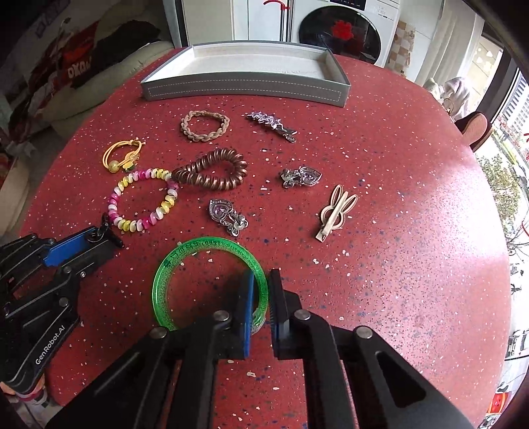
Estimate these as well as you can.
**Question:** i need the depth for the silver charm at [223, 213]
(Unit: cm) Use a full sentence.
**Answer:** Relative to the camera, the silver charm at [223, 213] sits at a depth of 14.5 centimetres.

**Question:** In this image, is the silver charm at [223, 213] narrower than 2.5 centimetres? (Y/N)
**Answer:** Y.

**Question:** Work out how far the silver barrette at [260, 116] is from the silver charm at [223, 213]. (Unit: cm) Use a full sentence.
**Answer:** From the silver barrette at [260, 116] to the silver charm at [223, 213] it is 11.9 centimetres.

**Question:** checking depth order, the tray or the silver barrette at [260, 116] nearer the camera? Use a full sentence.
**Answer:** In the depth comparison of the tray and the silver barrette at [260, 116], the closer one is the silver barrette.

